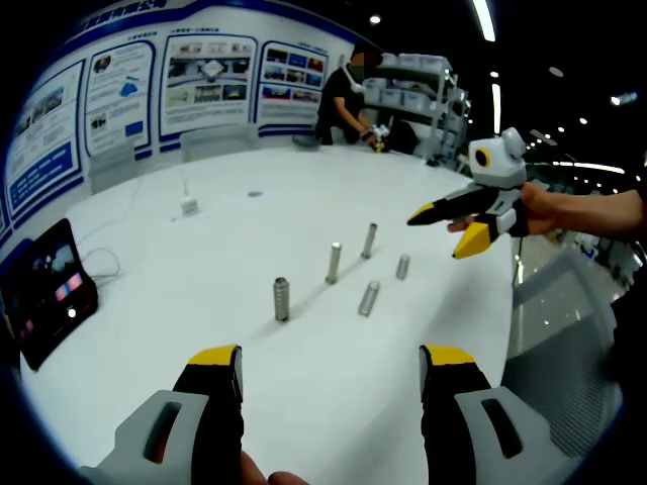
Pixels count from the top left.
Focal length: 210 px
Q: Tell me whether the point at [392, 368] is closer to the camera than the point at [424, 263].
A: Yes.
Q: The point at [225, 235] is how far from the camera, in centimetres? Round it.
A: 34 cm.
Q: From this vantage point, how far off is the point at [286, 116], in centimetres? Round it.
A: 211 cm.
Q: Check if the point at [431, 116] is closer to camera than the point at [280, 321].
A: No.
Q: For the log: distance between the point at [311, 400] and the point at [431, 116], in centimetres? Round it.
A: 247 cm.
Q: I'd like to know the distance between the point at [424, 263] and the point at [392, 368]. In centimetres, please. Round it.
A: 21 cm.
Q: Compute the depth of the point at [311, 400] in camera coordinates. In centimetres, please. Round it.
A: 15 cm.
